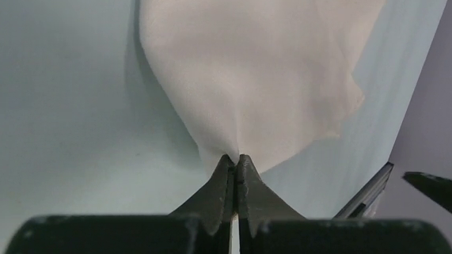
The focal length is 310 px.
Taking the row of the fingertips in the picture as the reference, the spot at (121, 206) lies below it.
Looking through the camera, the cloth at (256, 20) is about 180 mm away.
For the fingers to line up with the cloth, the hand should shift 12 mm right.
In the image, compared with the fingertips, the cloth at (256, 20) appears higher.
